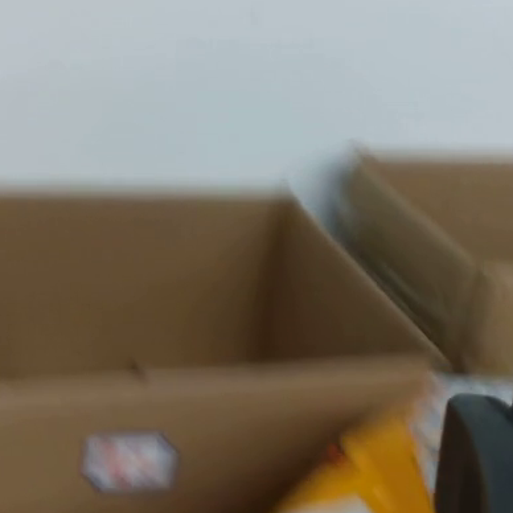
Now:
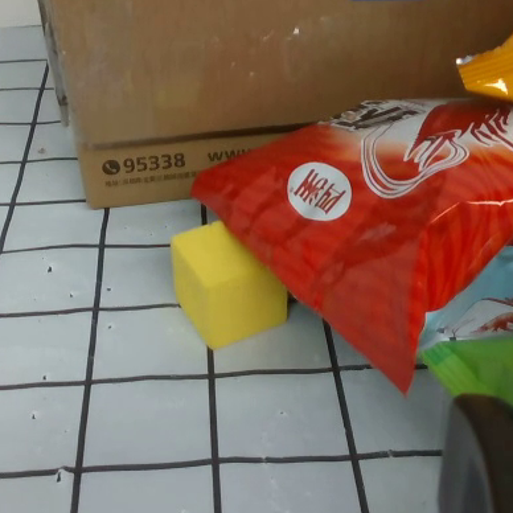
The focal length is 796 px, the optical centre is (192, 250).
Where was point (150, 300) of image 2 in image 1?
out of view
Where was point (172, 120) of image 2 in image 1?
out of view
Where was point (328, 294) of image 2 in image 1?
out of view
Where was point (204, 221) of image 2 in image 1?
out of view
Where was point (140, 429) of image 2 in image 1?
out of view
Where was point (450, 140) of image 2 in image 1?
out of view
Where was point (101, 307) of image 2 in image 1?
out of view
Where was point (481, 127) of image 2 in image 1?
out of view
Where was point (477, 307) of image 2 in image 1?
out of view
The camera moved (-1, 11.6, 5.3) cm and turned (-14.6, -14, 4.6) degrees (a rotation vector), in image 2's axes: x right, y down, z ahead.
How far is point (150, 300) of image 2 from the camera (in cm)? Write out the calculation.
Same point in image 1: out of view, so can't triangulate
Estimated depth ≈ 33.2 cm
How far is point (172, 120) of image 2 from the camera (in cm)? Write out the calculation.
Same point in image 1: out of view, so can't triangulate
Estimated depth ≈ 35.7 cm
